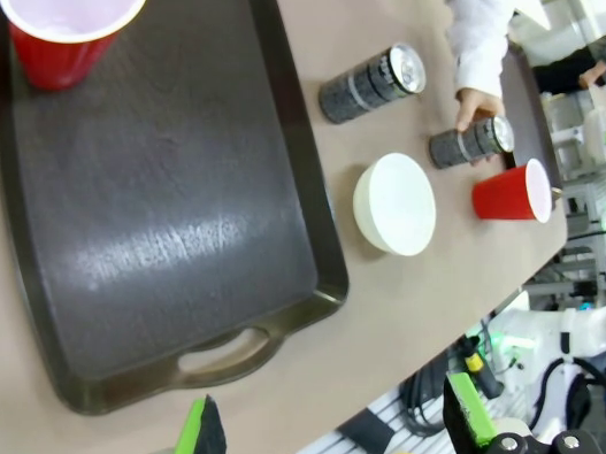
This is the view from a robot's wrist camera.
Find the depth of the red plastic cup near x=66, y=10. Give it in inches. It's roughly 10.2 inches from the lens.
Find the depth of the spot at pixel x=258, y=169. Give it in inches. It's roughly 15.7 inches from the lens.
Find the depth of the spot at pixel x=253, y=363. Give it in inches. It's roughly 13.8 inches from the lens.
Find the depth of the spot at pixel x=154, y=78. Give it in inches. It's roughly 13.6 inches from the lens.
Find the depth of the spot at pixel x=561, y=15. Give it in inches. It's roughly 117.4 inches from the lens.
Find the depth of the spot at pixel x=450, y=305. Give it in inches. It's roughly 21.6 inches from the lens.
